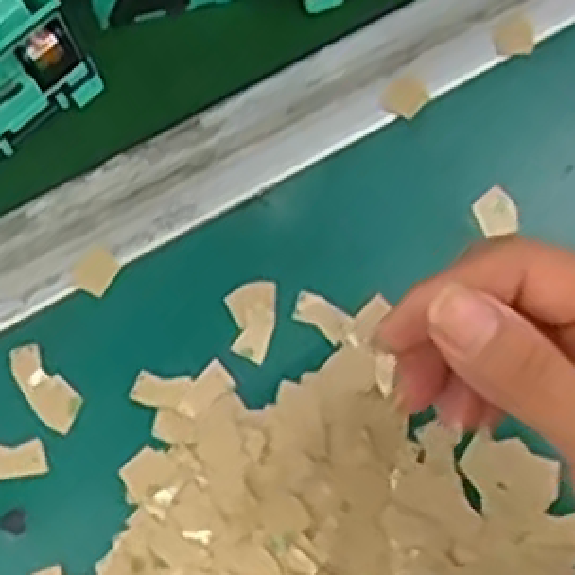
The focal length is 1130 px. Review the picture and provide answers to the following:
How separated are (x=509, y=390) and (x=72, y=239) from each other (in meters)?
0.176

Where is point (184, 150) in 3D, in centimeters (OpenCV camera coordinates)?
(-3.7, -4.9, 40.2)

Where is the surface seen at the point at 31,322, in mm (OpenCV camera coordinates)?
(-87, 12, 381)

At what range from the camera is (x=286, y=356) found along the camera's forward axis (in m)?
0.383

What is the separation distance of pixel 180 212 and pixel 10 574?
0.437 feet

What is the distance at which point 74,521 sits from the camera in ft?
1.197

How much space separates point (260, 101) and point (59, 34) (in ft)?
0.247

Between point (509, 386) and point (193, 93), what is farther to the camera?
point (193, 93)

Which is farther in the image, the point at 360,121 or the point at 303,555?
the point at 360,121

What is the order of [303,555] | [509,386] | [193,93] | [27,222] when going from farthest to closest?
[193,93] > [27,222] > [303,555] > [509,386]

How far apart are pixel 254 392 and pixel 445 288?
11.6 centimetres

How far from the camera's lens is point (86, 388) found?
0.375m

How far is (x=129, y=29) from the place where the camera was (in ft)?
1.386

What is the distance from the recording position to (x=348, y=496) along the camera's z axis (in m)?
0.368

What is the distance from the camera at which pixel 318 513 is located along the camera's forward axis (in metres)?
0.362

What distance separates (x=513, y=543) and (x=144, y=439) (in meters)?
0.123

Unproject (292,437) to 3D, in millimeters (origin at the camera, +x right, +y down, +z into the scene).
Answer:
(1, 49, 373)

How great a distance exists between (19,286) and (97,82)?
8.1 cm

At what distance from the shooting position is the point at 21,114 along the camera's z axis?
0.395 m

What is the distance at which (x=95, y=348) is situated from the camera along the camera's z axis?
1.240ft

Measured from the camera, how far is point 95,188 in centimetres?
39.7

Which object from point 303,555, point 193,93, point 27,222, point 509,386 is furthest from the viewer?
point 193,93

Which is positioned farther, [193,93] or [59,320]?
[193,93]
